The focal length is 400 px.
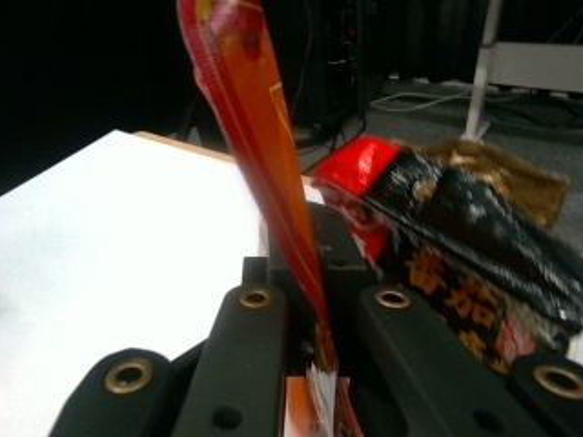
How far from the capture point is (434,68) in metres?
2.12

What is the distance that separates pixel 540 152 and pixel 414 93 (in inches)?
28.07

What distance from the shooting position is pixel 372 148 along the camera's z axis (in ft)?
0.69

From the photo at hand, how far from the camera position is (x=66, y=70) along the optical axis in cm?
123.0

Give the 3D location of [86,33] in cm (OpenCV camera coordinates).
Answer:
(-68.2, -61.7, 126.2)

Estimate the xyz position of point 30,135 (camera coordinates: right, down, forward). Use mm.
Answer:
(-818, -260, 1174)

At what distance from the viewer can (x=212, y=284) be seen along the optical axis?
1.376 ft

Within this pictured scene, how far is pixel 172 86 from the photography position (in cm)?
166.0

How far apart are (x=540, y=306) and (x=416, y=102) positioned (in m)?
2.07

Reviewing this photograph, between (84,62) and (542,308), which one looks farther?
(84,62)

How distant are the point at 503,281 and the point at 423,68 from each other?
88.38 inches

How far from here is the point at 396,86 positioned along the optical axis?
7.222 ft

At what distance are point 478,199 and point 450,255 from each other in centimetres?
2.5

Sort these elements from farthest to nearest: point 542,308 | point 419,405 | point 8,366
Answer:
point 8,366 → point 542,308 → point 419,405

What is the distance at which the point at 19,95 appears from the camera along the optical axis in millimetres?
1114

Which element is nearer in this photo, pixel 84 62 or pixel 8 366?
pixel 8 366

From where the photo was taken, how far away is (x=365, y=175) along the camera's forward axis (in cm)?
20.4
